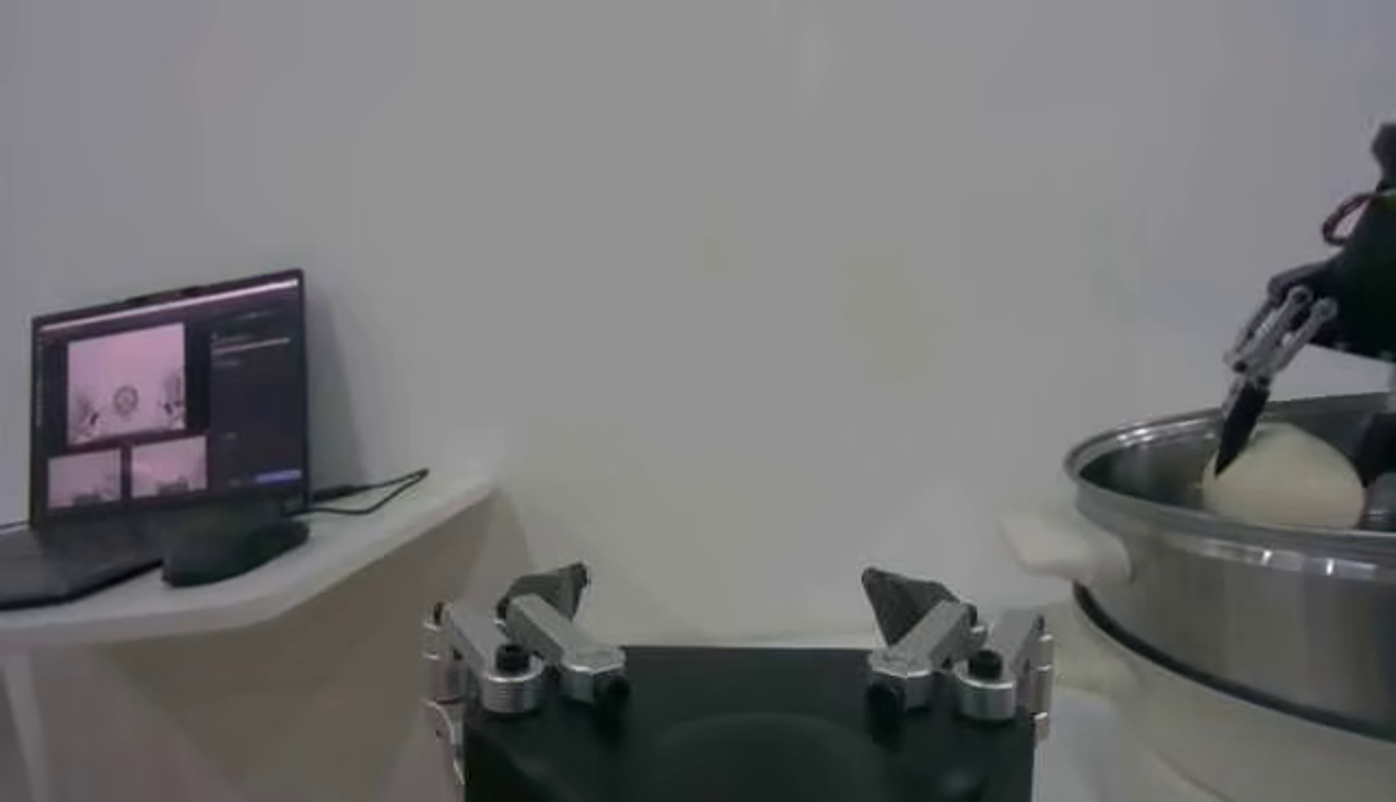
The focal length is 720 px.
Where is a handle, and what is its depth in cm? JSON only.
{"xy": [1063, 548], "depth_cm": 35.5}
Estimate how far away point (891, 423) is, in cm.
72.2
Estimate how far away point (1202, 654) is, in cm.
30.8
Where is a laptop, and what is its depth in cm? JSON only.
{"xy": [166, 380], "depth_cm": 81.7}
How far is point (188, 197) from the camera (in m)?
0.839
